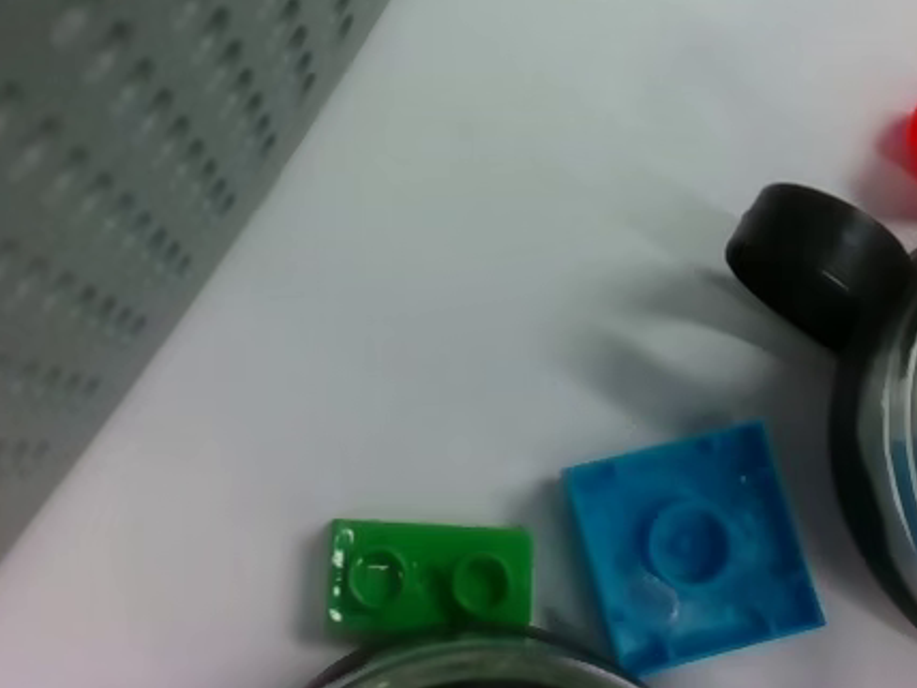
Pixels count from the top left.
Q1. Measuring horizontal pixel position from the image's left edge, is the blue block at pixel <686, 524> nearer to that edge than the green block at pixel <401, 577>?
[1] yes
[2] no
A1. 2

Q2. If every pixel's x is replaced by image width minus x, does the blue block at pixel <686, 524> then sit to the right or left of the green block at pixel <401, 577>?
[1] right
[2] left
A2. 2

